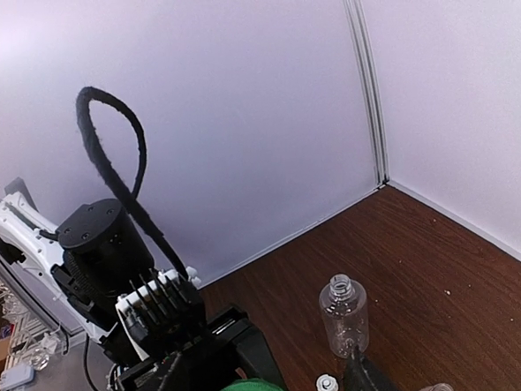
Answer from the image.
Question: Does the white cap sit on the left-hand side of the gripper in this picture?
Answer: No.

Question: Does the bottle located at (343, 296) sit on the left-hand side of the gripper in this picture?
Answer: No.

Question: For this image, determine the depth of the bottle located at (343, 296). Tell me briefly.
Answer: The bottle located at (343, 296) lies at roughly 375 mm from the camera.

